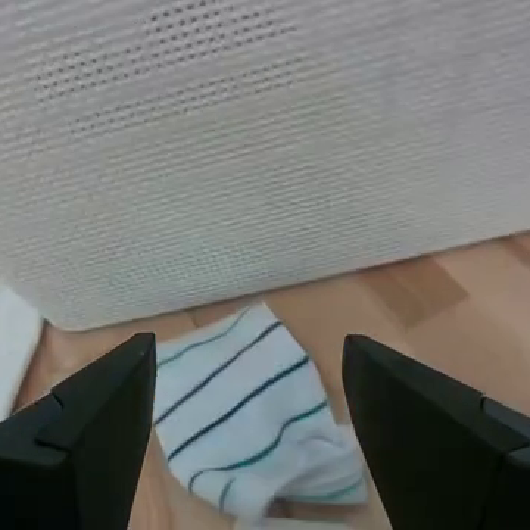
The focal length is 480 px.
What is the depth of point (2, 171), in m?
0.183
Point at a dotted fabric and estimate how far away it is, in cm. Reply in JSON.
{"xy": [171, 155], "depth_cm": 18.5}
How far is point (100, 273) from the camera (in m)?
0.239
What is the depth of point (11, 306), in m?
0.298
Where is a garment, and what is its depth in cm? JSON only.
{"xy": [256, 443], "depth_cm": 20.4}
